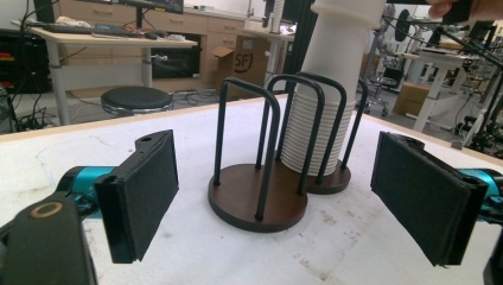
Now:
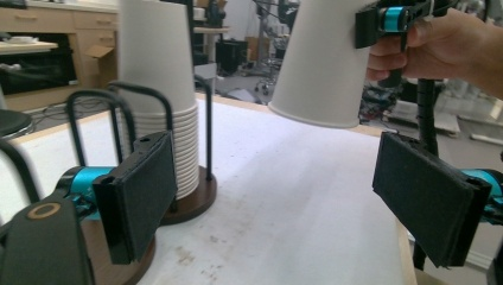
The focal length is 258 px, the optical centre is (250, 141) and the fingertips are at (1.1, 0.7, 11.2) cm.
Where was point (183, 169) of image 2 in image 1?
[332, 151]
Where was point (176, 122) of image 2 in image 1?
[344, 112]
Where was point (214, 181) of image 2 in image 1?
[347, 170]
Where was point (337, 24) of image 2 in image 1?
out of view
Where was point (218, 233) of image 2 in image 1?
[354, 210]
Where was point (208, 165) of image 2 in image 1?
[346, 155]
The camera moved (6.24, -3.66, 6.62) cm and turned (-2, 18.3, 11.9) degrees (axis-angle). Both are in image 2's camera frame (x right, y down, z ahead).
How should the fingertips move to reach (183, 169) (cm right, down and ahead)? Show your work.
Match in image 1: (332, 151)
Lens distortion: small
With the camera's turn undone = (332, 151) rotated by (2, -18.3, -11.9) degrees = (247, 134)
Disparity in x = 247 - 183 = 64 px
Pixels from centre = 247 - 250 = -3 px
Depth = (focal length * move right - pixels from centre * move ahead) / disparity = (258 * 6.24 - (-3) * 6.62) / 64 = (1609.92 - (-19.86)) / 64 = 1629.78 / 64 = 25.5 cm
Right of the camera = (x - centre x) * depth / focal length = (183 - 250) * 25.5 / 258 = -6.6 cm
Down from the camera = (y - centre y) * depth / focal length = (169 - 141) * 25.5 / 258 = 2.8 cm
Offset = (right, down, depth) - fingertips = (-6.6, 2.8, 25.5) - (1.1, 0.7, 11.2) = (-7.7, 2.1, 14.3) cm
If I closed now, would that point be between the fingertips? no
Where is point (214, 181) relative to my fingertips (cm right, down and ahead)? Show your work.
Match in image 1: (347, 170)
Lens distortion: small
With the camera's turn undone = (347, 170) rotated by (2, -18.3, -11.9) degrees = (263, 148)
Disparity in x = 263 - 214 = 49 px
Pixels from centre = 263 - 250 = 13 px
Depth = (focal length * move right - pixels from centre * move ahead) / disparity = (258 * 6.24 - 13 * 6.62) / 49 = (1609.92 - 86.06) / 49 = 1523.86 / 49 = 31.1 cm
Right of the camera = (x - centre x) * depth / focal length = (214 - 250) * 31.1 / 258 = -4.3 cm
Down from the camera = (y - centre y) * depth / focal length = (181 - 141) * 31.1 / 258 = 4.8 cm
Offset = (right, down, depth) - fingertips = (-4.3, 4.8, 31.1) - (1.1, 0.7, 11.2) = (-5.4, 4.1, 19.9) cm
If I closed now, would that point be between the fingertips? no
